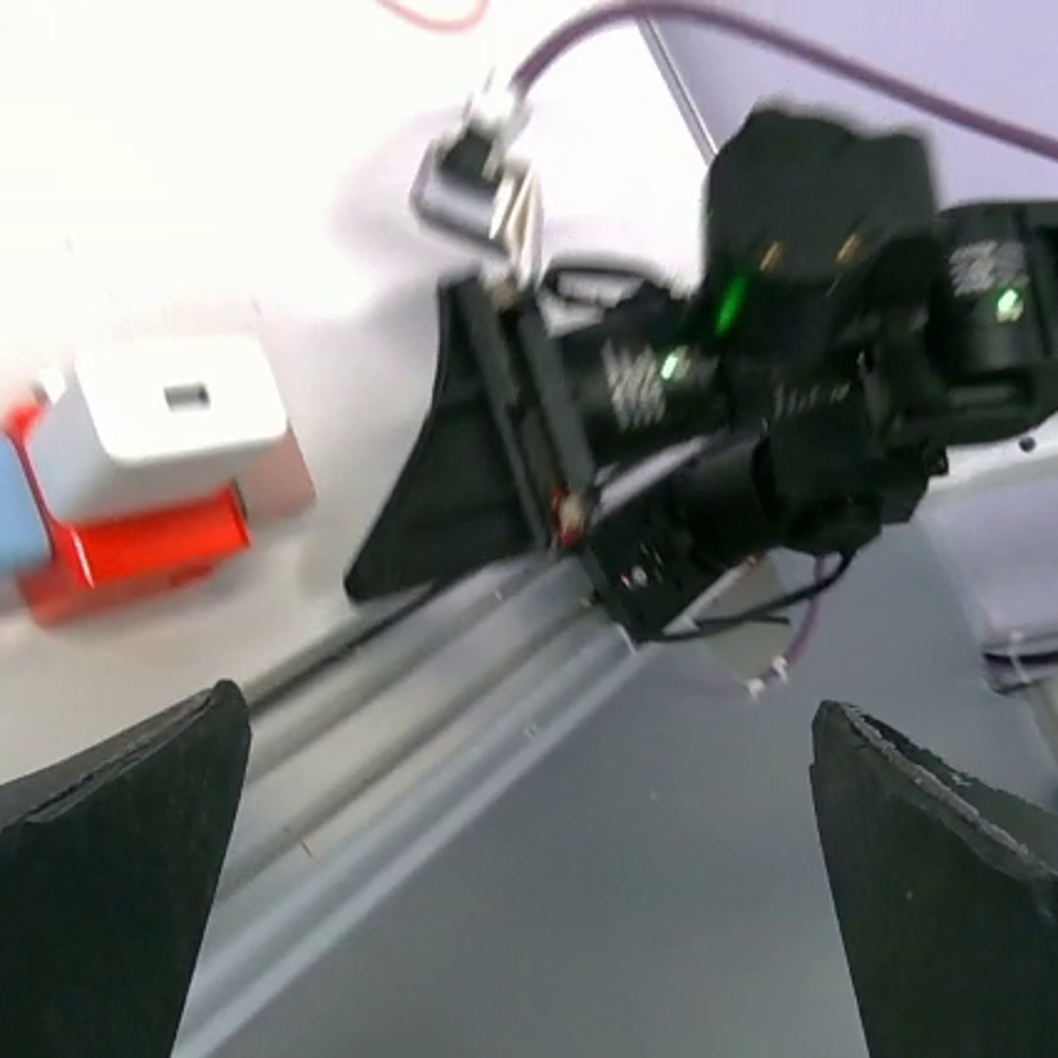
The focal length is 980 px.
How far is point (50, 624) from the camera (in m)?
0.335
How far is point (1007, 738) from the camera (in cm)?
77.9
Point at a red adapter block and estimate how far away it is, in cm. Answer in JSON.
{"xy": [110, 565], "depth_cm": 29.1}
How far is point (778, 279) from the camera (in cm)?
27.6
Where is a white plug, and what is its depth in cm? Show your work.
Pixel: (155, 423)
Edge pixels: (29, 451), (278, 394)
Size in pixels = √((278 − 29)² + (451 − 394)²) = 255 px
True size ≈ 7.0 cm
Distance from the camera = focal length × true size / size in pixels = 980 × 7.0 / 255 = 26.9 cm
